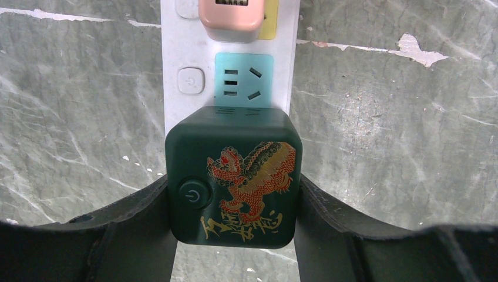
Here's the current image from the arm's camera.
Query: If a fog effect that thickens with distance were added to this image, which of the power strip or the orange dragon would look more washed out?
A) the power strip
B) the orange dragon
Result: A) the power strip
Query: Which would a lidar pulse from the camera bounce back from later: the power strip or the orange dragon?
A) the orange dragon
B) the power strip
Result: B) the power strip
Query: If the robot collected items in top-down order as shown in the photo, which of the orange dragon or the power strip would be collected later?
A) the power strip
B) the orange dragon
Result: B) the orange dragon
